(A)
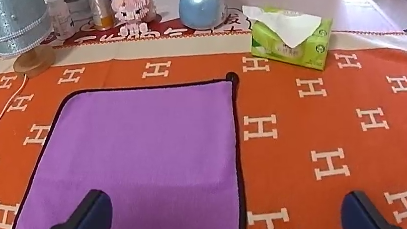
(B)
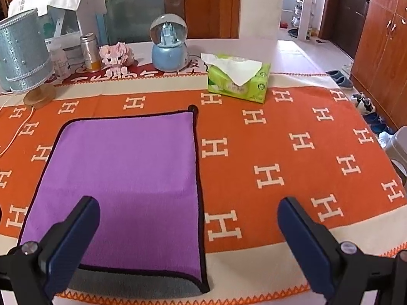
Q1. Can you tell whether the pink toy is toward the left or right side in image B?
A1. left

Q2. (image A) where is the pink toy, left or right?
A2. left

